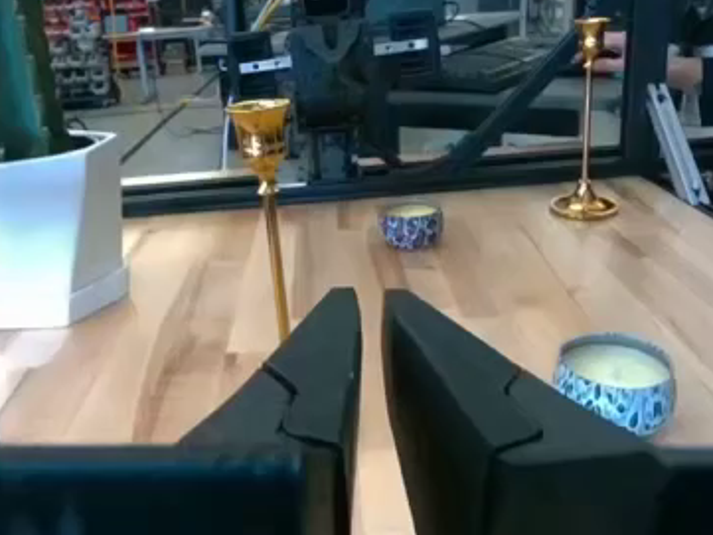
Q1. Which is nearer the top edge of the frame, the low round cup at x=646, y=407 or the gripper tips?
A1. The gripper tips

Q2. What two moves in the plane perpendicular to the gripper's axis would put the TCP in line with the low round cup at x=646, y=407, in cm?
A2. 14.8 centimeters to the right, then 13.9 centimeters down

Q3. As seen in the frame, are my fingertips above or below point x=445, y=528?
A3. Above

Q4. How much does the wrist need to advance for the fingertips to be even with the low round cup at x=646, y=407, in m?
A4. About 0.154 meters

